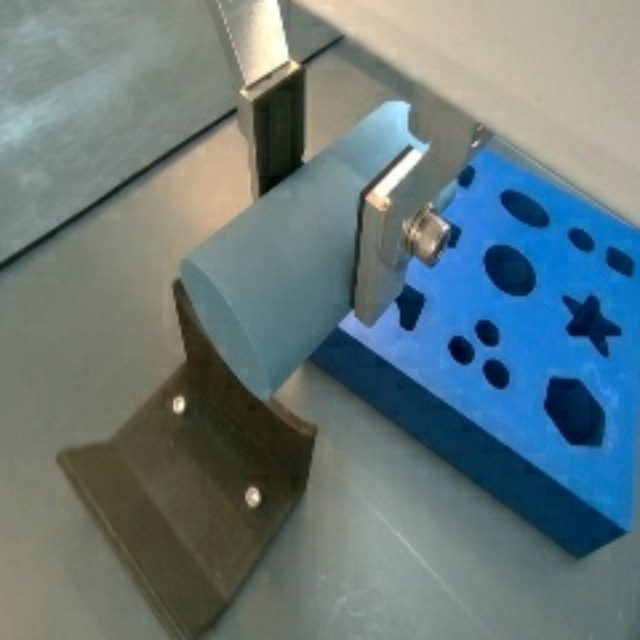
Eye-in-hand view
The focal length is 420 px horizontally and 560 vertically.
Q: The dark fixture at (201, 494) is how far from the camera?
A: About 27.6 centimeters
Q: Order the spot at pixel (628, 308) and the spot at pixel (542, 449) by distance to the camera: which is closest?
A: The spot at pixel (542, 449)
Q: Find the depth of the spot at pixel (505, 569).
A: About 28.4 centimeters
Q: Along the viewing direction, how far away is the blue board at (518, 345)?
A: About 30.9 centimeters
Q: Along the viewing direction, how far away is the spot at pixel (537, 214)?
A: About 39.2 centimeters
